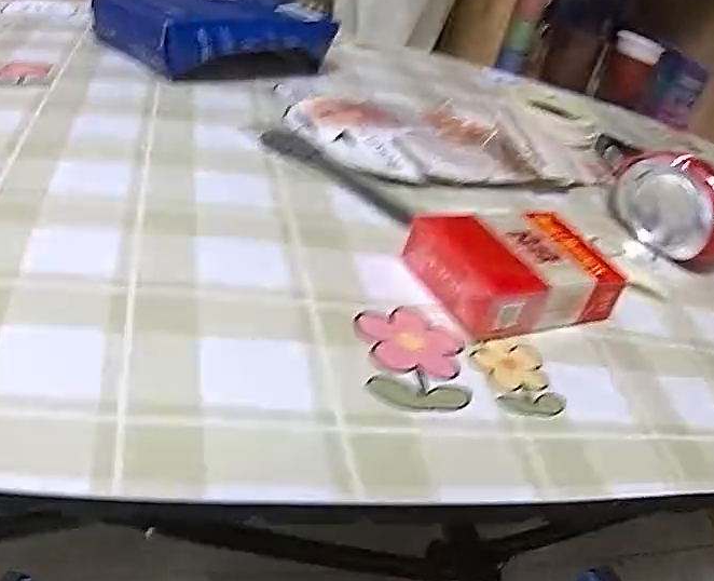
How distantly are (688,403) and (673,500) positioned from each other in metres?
0.066

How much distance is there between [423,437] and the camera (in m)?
0.207

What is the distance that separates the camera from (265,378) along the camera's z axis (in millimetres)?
209

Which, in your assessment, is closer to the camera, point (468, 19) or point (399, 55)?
point (399, 55)

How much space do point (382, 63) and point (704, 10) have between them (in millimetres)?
668

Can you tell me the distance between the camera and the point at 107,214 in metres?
0.263

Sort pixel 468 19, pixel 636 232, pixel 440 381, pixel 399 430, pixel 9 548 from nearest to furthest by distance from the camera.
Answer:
pixel 399 430, pixel 440 381, pixel 636 232, pixel 9 548, pixel 468 19

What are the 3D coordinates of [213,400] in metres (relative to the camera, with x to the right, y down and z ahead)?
(-0.043, 0.033, 0.195)

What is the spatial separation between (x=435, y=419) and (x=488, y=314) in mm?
54

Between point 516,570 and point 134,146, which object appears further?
point 516,570

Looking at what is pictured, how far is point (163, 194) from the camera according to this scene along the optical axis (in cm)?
28.6

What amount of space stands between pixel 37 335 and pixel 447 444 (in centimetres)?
13.7

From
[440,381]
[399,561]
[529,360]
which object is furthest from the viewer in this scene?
[399,561]

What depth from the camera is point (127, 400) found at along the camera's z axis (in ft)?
0.607

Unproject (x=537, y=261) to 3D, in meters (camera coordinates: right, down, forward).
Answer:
(0.076, -0.013, 0.274)

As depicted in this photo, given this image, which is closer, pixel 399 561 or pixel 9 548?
pixel 399 561

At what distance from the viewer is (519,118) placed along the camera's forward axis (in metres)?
0.428

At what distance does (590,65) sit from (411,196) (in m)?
0.626

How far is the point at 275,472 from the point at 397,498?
0.117 ft

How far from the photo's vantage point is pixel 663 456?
23.3cm

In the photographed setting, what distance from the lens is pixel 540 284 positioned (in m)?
0.261

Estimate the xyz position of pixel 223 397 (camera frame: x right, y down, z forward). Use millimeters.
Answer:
(-40, 32, 197)

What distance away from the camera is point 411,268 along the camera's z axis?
0.933ft
